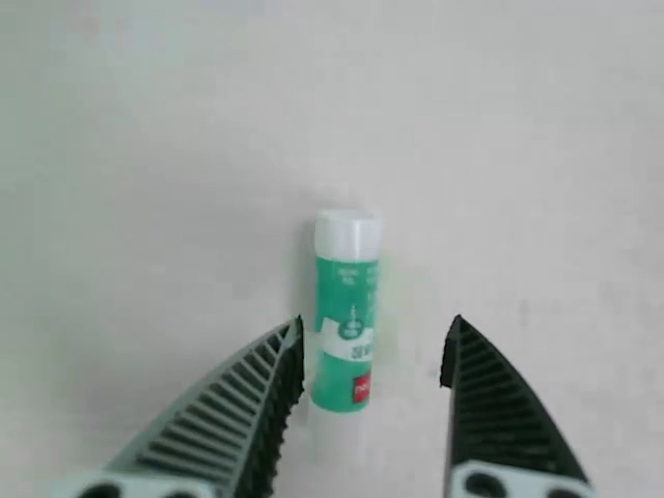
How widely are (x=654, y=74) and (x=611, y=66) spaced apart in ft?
0.041

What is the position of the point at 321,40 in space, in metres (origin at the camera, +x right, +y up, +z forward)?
(-0.004, 0.066, 0.149)

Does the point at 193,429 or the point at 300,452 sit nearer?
the point at 193,429

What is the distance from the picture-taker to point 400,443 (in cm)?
16.7

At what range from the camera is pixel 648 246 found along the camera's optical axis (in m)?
0.144

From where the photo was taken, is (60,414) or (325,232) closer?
(325,232)

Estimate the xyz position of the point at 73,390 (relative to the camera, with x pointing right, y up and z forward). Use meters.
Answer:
(-0.103, -0.056, 0.186)

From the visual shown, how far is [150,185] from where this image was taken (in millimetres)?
166

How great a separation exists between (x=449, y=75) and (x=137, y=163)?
0.358ft

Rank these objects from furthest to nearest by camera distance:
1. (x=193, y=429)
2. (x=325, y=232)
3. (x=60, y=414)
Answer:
1. (x=60, y=414)
2. (x=325, y=232)
3. (x=193, y=429)

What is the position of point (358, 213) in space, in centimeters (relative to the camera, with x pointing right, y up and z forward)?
(0.8, 1.2, 14.9)

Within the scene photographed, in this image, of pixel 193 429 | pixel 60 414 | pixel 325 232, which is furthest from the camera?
pixel 60 414

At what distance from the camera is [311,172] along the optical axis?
156 millimetres

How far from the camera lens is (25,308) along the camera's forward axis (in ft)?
0.603

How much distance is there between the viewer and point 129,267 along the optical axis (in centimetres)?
17.3

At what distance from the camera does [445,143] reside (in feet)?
0.486

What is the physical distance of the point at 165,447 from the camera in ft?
0.277

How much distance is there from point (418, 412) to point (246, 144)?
0.358 feet

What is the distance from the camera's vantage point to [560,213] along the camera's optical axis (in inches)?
5.77

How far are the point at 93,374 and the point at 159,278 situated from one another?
0.163ft

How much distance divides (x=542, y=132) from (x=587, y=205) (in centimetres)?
2.7
